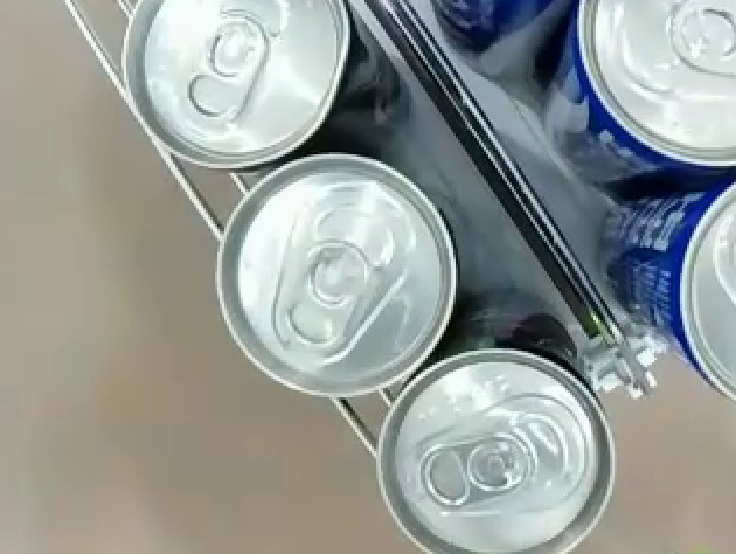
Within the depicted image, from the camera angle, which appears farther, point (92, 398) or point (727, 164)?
point (92, 398)

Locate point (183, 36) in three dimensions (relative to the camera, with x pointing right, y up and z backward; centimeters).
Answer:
(-4.2, 5.4, -18.2)

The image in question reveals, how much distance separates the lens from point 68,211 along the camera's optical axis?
12.66 inches

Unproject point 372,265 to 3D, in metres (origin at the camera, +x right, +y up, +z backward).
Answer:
(0.001, 0.003, -0.179)

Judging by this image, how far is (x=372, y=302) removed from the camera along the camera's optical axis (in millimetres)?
180

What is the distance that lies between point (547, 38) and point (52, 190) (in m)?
0.21

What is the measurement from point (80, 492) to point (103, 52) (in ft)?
0.59

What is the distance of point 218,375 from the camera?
0.32 metres

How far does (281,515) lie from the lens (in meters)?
0.32

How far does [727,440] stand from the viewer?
292mm

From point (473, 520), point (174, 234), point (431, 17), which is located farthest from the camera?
point (174, 234)

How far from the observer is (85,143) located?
0.32 metres

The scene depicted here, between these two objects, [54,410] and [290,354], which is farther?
[54,410]

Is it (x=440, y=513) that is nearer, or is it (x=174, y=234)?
(x=440, y=513)

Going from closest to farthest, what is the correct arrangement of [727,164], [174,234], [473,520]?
[727,164], [473,520], [174,234]

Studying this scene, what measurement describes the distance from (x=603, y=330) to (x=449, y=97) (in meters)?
0.10

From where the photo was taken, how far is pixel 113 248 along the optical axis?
12.61 inches

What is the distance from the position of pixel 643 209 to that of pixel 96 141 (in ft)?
0.69

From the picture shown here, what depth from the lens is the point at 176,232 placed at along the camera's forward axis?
316 millimetres

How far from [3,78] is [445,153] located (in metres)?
0.18

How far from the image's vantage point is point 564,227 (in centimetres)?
28.9

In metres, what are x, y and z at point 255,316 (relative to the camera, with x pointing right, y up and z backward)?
(-0.025, -0.009, -0.185)

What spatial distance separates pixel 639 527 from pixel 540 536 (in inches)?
5.51
